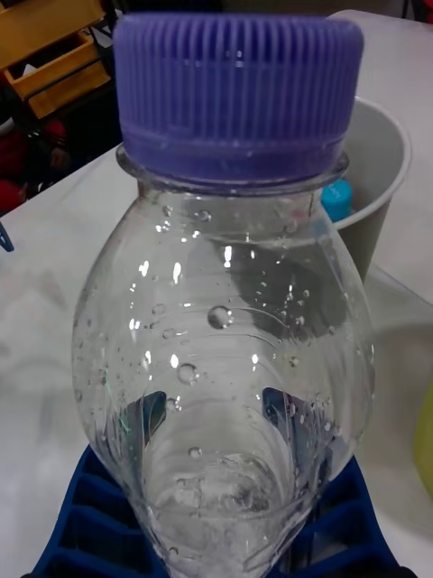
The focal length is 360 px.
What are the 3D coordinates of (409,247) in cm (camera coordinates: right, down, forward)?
(28.1, -6.4, 50.2)

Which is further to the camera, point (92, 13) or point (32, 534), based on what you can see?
point (92, 13)

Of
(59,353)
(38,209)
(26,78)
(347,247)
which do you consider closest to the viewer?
(347,247)

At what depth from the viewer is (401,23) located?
88.0cm

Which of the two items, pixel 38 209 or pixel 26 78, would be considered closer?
pixel 38 209

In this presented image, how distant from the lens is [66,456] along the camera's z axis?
45.6cm

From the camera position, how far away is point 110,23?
1.230 metres

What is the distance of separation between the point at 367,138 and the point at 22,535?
58.8cm

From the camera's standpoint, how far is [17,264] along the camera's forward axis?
70.2 centimetres

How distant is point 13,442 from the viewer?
482 mm

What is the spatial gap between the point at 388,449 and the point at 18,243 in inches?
29.52

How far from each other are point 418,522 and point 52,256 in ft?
2.247

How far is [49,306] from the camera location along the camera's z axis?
61.5 cm

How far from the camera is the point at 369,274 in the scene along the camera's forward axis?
49.3 cm

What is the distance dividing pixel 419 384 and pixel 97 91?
1.193m

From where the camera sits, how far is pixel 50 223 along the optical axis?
75.4 cm

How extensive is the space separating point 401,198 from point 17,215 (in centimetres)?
78.4

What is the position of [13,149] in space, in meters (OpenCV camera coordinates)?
(-0.943, -0.675, 1.664)

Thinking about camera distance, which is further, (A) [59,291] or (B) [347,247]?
(A) [59,291]

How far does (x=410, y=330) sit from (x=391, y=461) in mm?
159

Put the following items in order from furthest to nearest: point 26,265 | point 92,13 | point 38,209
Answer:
point 92,13 → point 38,209 → point 26,265

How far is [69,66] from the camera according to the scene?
1042 mm

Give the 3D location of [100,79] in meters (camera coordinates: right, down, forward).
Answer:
(-0.357, -0.677, 1.116)
